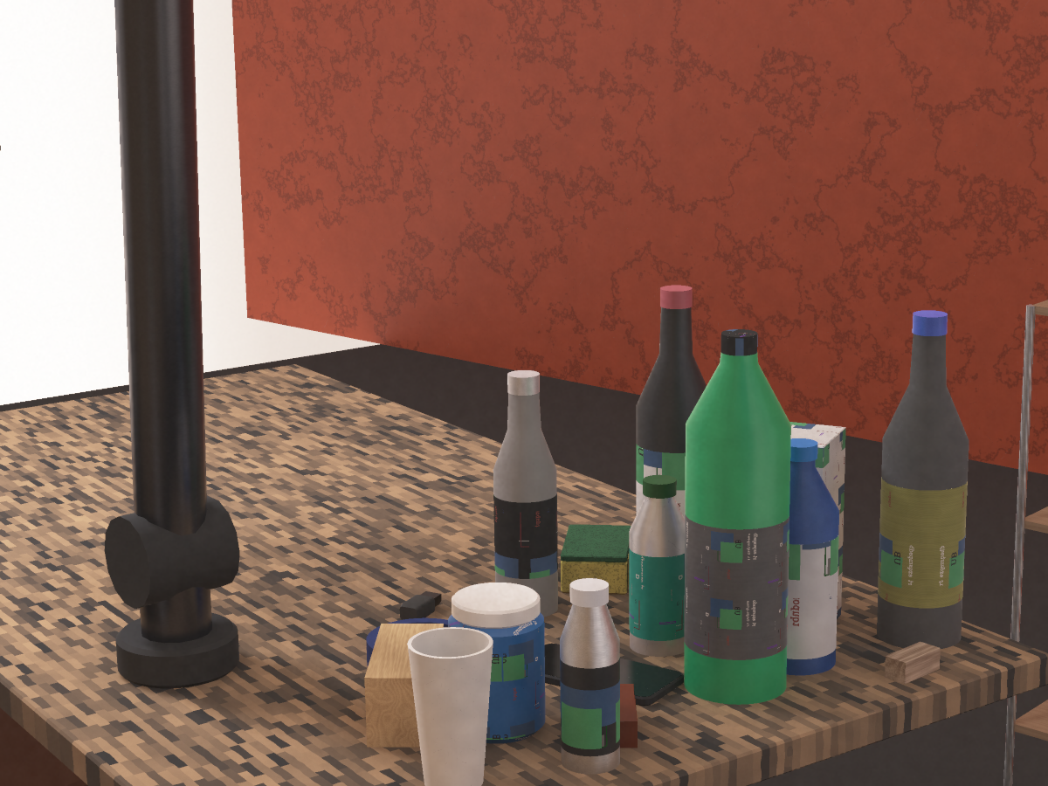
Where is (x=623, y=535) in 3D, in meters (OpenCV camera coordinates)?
(0.099, 0.143, 2.021)

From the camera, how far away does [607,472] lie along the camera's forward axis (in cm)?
533.4

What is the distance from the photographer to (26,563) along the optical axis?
2.08 metres

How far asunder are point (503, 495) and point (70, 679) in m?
0.42

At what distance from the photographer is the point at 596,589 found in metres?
1.55

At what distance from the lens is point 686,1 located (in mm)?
5728

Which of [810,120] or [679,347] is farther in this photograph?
[810,120]

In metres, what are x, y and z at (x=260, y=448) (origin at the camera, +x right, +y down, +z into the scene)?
(-0.326, 0.069, 2.498)

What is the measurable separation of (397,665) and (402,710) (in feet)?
0.12

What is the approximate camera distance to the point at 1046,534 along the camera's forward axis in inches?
187.99

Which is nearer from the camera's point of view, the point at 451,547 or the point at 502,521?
the point at 502,521

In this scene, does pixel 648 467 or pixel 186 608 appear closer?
pixel 186 608

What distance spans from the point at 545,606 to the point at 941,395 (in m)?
0.42

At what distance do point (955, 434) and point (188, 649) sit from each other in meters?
0.70

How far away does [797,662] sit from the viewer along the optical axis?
1760 millimetres

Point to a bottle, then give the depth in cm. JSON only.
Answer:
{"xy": [526, 497], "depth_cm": 187.8}

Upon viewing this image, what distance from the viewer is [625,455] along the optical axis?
5485mm

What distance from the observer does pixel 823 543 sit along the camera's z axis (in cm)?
173.9

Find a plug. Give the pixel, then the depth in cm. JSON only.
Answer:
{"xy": [420, 605], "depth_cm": 190.3}
